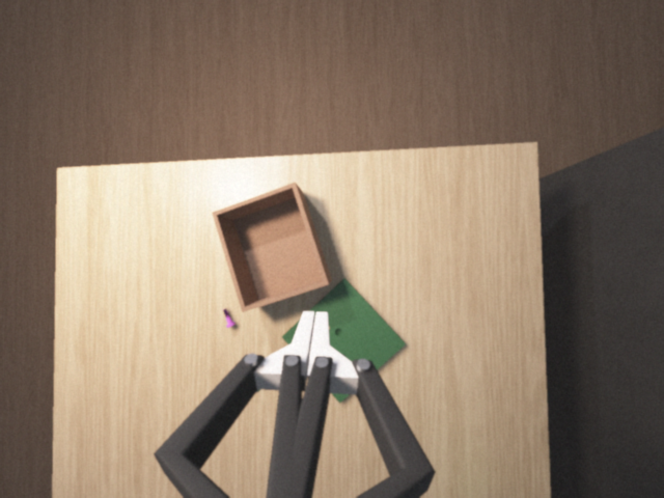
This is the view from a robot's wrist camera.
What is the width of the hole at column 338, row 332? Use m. 0.013
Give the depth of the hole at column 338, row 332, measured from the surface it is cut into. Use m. 0.007
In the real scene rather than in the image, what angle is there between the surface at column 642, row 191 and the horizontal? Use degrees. 90
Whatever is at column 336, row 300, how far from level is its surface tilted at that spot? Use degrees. 0
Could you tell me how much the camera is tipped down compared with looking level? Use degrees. 84
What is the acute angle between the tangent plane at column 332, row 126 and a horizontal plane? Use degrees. 0
